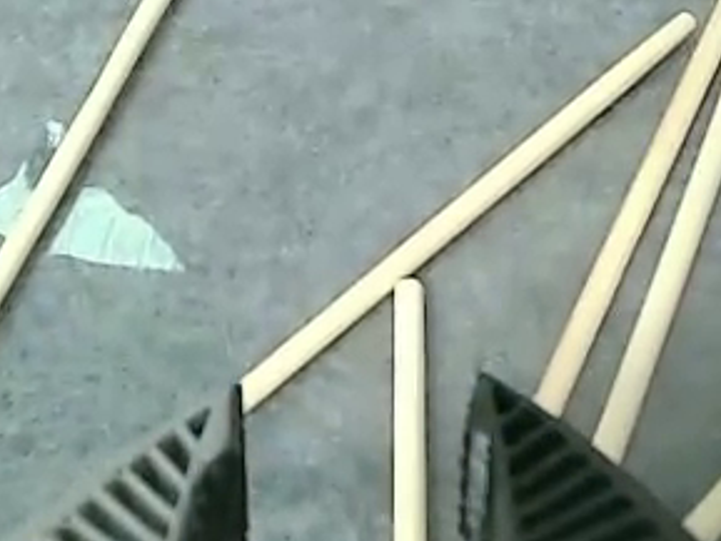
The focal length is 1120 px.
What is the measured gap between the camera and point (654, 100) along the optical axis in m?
0.23

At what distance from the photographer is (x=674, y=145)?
22.4cm

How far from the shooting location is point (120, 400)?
0.22m

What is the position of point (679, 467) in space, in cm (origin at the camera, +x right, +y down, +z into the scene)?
(5.6, 3.5, 20.1)

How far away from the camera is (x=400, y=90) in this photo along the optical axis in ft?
0.79

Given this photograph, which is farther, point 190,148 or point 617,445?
point 190,148

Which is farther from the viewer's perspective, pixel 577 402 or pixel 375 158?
pixel 375 158

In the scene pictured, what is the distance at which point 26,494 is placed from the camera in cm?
21.6

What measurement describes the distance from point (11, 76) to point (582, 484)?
189 mm

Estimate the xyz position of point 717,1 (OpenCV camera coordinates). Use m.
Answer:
(0.075, -0.057, 0.237)

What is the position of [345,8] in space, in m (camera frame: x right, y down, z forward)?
(-0.003, -0.059, 0.250)

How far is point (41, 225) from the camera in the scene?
0.774 ft

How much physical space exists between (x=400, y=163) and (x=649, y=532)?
138 mm

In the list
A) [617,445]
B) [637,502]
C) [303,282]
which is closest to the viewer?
[637,502]

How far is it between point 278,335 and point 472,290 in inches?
1.54

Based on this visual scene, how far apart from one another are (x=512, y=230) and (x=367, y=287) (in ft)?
0.10

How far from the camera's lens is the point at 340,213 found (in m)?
0.23

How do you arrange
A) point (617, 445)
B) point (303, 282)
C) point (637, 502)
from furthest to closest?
1. point (303, 282)
2. point (617, 445)
3. point (637, 502)

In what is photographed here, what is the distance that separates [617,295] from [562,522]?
115 millimetres

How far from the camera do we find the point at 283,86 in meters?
0.24

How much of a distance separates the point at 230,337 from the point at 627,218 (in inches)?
3.20

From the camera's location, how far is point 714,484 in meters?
0.20

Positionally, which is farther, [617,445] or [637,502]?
[617,445]
